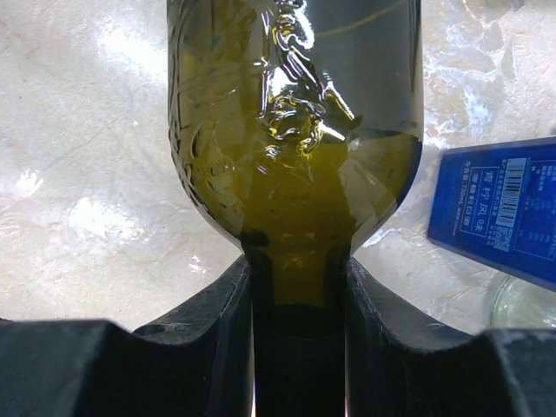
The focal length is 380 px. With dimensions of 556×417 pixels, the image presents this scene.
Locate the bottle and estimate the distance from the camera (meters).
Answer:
(296, 130), 0.095 meters

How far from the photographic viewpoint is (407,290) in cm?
23.4

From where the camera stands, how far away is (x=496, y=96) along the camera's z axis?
0.23m

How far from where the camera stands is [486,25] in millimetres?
222

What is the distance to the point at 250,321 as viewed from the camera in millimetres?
113

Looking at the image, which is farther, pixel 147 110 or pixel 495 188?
pixel 147 110

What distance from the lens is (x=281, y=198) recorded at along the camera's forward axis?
9.9 centimetres

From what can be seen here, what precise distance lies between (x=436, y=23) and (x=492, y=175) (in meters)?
0.10

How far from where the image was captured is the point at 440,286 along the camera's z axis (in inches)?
9.28

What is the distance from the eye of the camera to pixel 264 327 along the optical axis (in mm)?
113

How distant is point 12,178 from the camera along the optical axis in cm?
21.0

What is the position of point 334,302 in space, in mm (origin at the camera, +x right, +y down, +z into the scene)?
(17, 28, 112)

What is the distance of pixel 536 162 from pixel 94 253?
224 mm

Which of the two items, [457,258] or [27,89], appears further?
[457,258]

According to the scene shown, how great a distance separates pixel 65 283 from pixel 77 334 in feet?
0.69

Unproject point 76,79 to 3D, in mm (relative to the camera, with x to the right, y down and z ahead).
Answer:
(-107, -69, 208)

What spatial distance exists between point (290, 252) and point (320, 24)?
0.06 m

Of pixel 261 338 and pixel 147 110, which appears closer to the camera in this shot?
pixel 261 338
